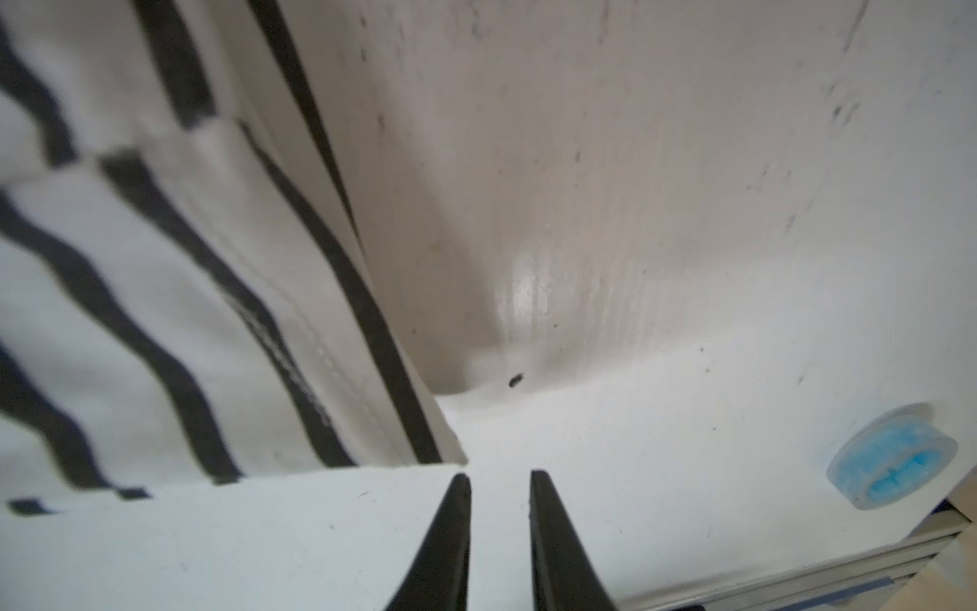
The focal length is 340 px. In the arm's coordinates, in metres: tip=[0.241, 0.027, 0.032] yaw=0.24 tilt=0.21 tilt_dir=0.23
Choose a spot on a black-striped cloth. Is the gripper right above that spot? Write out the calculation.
Black-striped cloth: at (134, 359)
Going straight down, the gripper lands at: (479, 420)
Error right in the image ≈ -0.075 m
Error up in the image ≈ 0.045 m
Image right, in the arm's axes = (cos(yaw), sin(yaw)) = (cos(0.24), sin(0.24)) = (0.971, 0.238)
Image up, in the arm's axes = (-sin(yaw), cos(yaw)) = (-0.238, 0.971)
Move = error right × image right + error up × image up = -0.075 × (0.971, 0.238) + 0.045 × (-0.238, 0.971) = (-0.084, 0.026) m
New position = tip + move = (0.241, 0.027) + (-0.084, 0.026) = (0.157, 0.053) m
Length of the move = √((-0.084)² + 0.026²) = 0.088 m
Lined up (within 0.02 m)? 0.088 ≥ 0.02, so no
